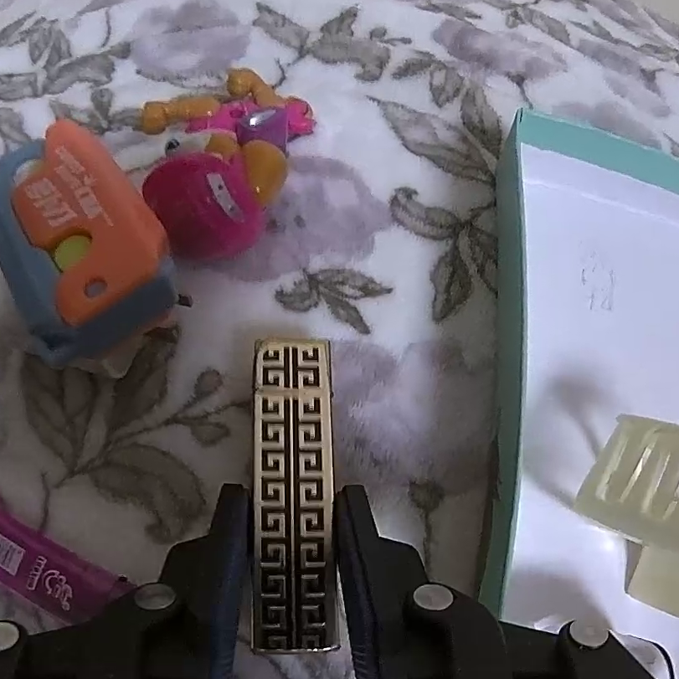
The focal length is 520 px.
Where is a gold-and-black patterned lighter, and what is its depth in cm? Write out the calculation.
Position in the image: (293, 380)
Edge pixels: (254, 496), (333, 496)
Span in pixels = 333 - 254 = 79 px
True span ≈ 1.9 cm
Distance from the camera = focal length * true span / span in pixels = 520 * 1.9 / 79 = 12.5 cm
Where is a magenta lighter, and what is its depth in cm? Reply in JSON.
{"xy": [14, 554], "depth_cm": 12.0}
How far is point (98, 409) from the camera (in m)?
0.146
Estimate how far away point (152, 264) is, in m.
0.110
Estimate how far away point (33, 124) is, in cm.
19.5
